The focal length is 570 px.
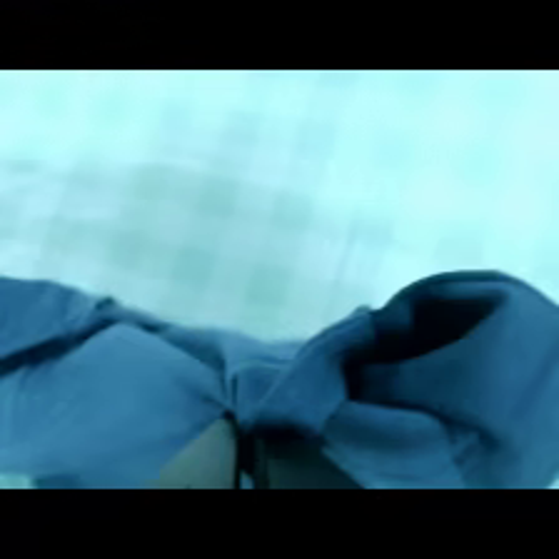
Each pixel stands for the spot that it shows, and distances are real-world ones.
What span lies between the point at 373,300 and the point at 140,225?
24.7 centimetres

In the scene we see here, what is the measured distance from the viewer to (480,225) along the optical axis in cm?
49.5

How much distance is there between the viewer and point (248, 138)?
574 mm

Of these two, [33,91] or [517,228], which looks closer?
[517,228]

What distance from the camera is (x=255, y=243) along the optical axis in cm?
54.8

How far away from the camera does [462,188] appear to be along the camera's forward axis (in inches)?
19.92

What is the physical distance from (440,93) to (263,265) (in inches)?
8.95

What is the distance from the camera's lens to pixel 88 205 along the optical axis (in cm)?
61.0

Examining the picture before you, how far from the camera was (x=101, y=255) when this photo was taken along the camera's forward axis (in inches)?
23.27

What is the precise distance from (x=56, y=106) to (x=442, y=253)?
1.483 feet

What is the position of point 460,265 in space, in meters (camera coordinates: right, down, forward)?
(0.187, -0.039, 0.492)

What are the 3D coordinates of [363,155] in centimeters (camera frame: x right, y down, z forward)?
(11.3, -14.5, 53.8)

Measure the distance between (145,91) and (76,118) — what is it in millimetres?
87

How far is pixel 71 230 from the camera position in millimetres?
609

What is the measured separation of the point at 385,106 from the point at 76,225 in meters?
0.335

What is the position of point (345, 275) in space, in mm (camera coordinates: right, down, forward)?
(93, -32, 517)

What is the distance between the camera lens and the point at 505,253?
1.591 ft

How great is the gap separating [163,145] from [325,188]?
0.181m

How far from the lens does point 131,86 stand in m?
0.624
